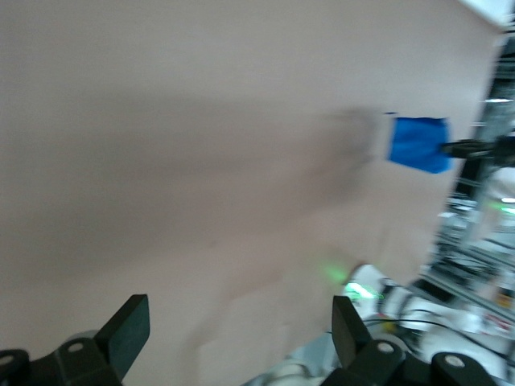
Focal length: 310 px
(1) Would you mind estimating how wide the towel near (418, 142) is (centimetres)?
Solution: The towel near (418, 142): about 12.7 centimetres.
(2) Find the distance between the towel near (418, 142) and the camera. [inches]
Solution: Depth: 30.4 inches.
